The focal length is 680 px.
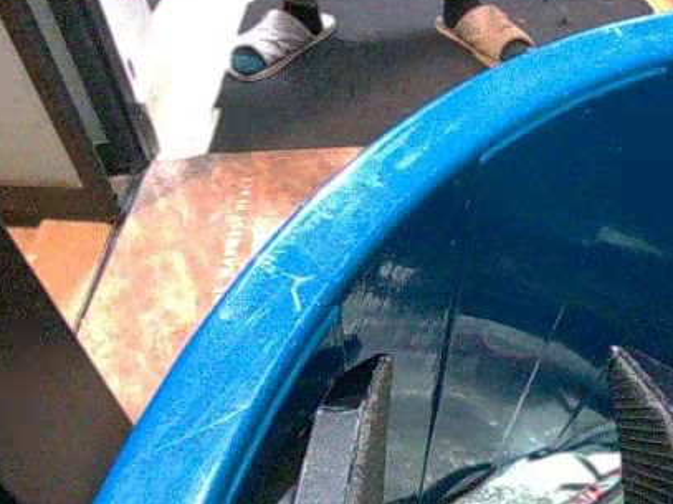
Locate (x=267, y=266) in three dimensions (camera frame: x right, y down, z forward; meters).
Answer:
(-0.011, 0.002, 0.108)

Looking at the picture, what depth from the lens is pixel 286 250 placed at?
0.110m

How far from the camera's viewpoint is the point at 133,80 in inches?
42.03

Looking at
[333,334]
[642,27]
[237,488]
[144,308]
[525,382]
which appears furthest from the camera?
[144,308]

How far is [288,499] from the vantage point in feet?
0.265

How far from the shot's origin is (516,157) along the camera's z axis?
130mm

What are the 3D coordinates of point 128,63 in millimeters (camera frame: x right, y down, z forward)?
(-306, -278, 1065)

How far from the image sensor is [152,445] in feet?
0.291

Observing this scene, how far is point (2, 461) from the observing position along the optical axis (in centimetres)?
29.3

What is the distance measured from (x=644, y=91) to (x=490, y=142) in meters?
0.041

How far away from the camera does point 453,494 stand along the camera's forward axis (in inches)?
10.52

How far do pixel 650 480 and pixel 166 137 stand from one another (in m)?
1.145

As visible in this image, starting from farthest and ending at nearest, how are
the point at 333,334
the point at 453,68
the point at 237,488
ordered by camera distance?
the point at 453,68 > the point at 333,334 > the point at 237,488

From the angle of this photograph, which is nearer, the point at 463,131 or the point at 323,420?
the point at 323,420

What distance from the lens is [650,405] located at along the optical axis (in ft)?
0.280

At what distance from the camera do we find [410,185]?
0.381ft

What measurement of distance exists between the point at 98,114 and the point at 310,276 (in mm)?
1014

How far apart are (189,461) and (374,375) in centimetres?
3.1

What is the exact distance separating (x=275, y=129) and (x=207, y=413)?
108.5 centimetres

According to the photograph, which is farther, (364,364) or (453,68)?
(453,68)

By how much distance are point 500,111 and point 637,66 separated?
1.30 inches

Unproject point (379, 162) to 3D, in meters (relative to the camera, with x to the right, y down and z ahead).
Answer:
(0.008, -0.016, 0.121)

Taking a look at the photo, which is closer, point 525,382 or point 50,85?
point 525,382
